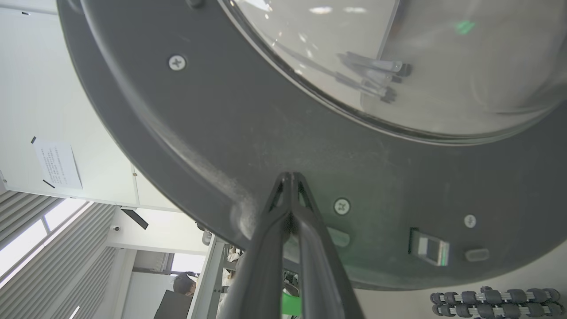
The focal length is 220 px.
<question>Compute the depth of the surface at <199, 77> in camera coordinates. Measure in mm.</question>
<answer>112 millimetres</answer>
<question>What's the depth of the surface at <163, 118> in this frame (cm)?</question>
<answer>10.6 centimetres</answer>
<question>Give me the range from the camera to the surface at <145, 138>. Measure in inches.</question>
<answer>4.3 inches</answer>
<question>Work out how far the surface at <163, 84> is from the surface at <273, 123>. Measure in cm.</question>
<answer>5.8 centimetres</answer>
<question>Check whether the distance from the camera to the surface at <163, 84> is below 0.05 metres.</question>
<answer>No</answer>
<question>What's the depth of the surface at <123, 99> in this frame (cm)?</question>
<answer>10.8 centimetres</answer>
